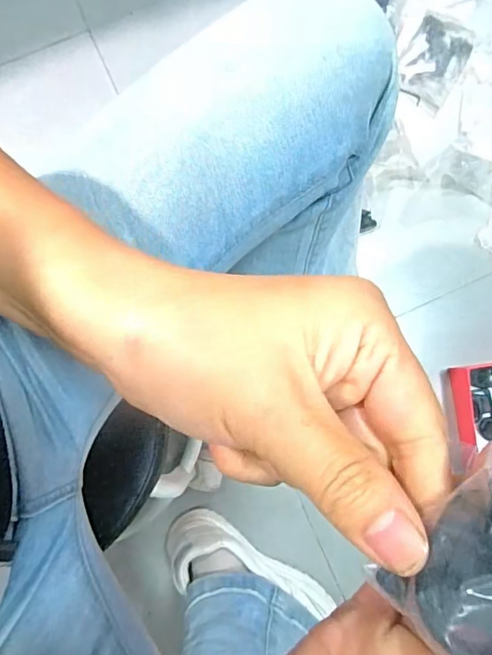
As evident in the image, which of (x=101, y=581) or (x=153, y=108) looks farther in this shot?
(x=101, y=581)

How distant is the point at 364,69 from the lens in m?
0.276

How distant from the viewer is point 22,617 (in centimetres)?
32.0

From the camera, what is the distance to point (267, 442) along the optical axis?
4.66 inches

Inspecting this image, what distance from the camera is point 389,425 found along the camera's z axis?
0.411ft

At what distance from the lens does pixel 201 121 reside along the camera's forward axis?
28.7cm

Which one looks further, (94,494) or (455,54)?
(455,54)

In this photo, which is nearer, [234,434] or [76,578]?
[234,434]

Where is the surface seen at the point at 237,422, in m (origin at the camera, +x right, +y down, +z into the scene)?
(-0.002, 0.023, 0.119)

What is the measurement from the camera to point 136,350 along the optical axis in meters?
0.125

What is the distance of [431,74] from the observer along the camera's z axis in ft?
2.271

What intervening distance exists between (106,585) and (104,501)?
0.303 ft

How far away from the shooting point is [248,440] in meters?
0.120

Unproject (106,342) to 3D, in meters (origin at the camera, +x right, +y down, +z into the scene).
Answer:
(-0.037, 0.004, 0.129)

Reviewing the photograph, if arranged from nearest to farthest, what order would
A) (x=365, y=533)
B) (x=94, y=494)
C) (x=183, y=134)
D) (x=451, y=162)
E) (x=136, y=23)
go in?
1. (x=365, y=533)
2. (x=183, y=134)
3. (x=94, y=494)
4. (x=451, y=162)
5. (x=136, y=23)

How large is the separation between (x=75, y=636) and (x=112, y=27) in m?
0.772

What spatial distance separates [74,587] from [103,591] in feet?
0.076

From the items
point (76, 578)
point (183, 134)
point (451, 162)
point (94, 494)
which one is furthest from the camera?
point (451, 162)

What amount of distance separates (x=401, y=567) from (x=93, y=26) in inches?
33.11

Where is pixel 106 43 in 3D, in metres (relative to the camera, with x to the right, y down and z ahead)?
(-0.211, -0.433, 0.723)

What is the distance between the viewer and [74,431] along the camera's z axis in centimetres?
36.1

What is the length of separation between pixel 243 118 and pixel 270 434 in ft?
0.731
